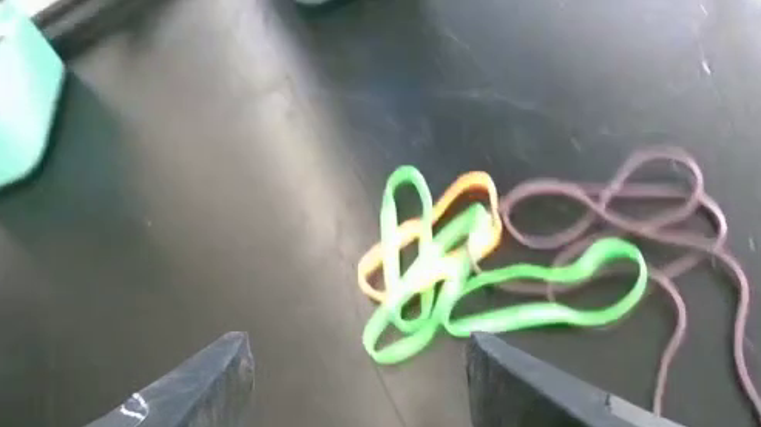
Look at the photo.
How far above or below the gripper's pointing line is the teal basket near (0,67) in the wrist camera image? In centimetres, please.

Up by 7.0 centimetres

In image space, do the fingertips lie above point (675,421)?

Yes

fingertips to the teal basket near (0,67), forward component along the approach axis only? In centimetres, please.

Around 29.6 centimetres

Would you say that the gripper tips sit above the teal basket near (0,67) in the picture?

No

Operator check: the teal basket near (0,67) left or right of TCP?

Left

